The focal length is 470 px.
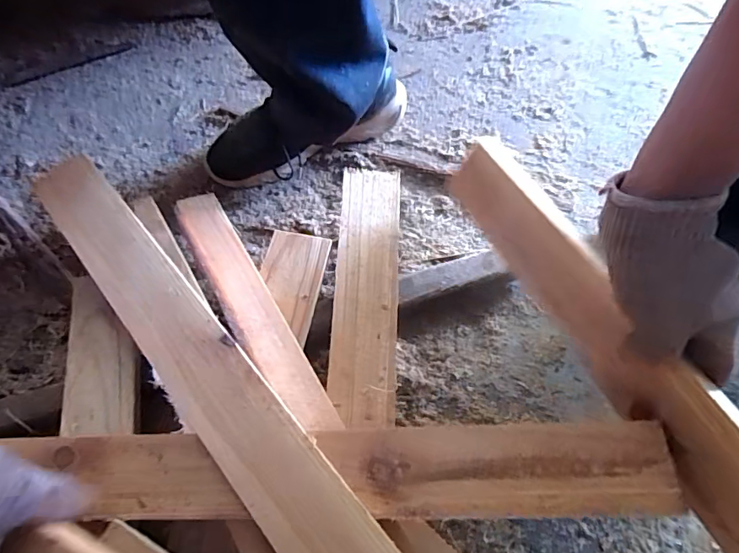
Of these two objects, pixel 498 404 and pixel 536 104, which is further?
pixel 536 104

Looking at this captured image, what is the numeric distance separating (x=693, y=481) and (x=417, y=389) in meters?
0.221

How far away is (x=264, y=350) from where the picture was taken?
0.399m

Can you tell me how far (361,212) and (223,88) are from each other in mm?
367

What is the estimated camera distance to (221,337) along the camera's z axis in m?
0.367

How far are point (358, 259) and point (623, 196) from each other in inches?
9.57

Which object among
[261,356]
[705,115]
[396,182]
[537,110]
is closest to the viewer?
[705,115]

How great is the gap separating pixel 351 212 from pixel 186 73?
428 millimetres

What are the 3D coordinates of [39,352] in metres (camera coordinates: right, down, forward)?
(-0.331, 0.077, 0.445)

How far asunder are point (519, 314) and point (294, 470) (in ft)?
1.010

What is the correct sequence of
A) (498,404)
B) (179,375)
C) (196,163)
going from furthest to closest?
(196,163), (498,404), (179,375)

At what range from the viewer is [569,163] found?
2.148 feet

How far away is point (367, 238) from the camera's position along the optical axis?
0.496m

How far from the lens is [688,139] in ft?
0.953

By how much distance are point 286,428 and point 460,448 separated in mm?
128

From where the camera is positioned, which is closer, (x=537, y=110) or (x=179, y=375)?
(x=179, y=375)

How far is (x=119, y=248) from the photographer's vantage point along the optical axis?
0.416 meters

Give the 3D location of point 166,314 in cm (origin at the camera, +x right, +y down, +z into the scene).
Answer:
(-16.9, 3.2, 37.9)

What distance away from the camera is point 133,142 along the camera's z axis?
2.129 ft

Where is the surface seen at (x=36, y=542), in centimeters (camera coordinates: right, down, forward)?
(-20.4, 16.3, 26.3)

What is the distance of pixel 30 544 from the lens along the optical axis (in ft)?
0.860

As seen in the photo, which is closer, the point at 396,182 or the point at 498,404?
the point at 498,404

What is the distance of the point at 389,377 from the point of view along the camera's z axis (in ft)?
1.395
